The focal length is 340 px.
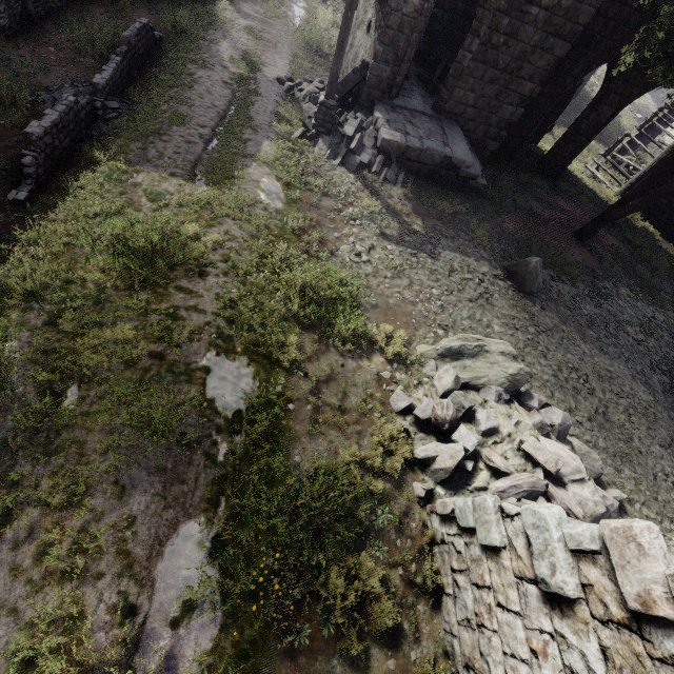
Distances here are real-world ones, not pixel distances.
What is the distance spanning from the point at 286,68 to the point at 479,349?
13573mm

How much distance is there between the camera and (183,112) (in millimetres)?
9766

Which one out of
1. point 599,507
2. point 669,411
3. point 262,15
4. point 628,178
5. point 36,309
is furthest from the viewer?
point 628,178

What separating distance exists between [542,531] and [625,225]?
18.5 metres

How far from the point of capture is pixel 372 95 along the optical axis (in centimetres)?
1180

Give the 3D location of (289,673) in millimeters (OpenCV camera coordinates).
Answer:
(-558, 3922, 3928)

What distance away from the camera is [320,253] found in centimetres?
806

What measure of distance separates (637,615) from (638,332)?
11636mm

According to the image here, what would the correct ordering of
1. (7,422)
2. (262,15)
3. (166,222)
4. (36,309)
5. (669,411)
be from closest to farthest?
(7,422), (36,309), (166,222), (669,411), (262,15)

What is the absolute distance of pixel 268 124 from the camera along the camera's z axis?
422 inches

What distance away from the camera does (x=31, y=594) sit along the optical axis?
3625 millimetres

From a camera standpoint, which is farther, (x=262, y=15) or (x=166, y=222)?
(x=262, y=15)

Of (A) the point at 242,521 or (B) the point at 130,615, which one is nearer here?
(B) the point at 130,615

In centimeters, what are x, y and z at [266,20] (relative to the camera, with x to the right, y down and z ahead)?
(-328, -1480, 1577)

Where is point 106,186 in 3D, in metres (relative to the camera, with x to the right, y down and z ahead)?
(-4.95, -3.23, 7.25)

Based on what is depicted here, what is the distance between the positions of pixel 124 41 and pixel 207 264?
849 centimetres

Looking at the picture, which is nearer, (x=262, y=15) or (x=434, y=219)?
(x=434, y=219)

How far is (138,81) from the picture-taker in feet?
33.4

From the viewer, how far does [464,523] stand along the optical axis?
4402 millimetres

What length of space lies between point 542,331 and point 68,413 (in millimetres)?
10473

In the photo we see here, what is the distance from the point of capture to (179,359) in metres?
5.58

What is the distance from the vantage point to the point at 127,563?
3.97 meters

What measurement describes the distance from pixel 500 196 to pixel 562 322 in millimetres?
5824
